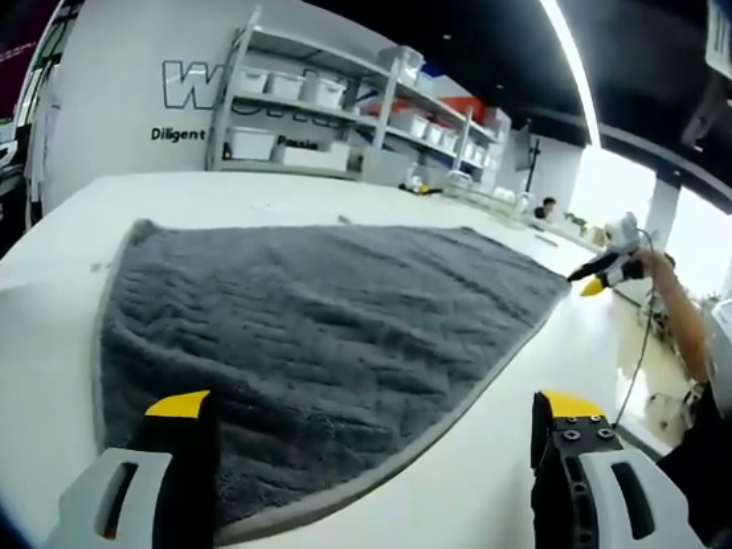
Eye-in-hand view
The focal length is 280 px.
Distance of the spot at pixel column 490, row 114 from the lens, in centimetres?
Roughly 420.4 cm.
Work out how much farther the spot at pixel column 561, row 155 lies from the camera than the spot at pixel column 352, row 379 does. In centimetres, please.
Roughly 425.1 cm.
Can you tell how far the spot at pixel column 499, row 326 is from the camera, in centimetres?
Roughly 25.5 cm.
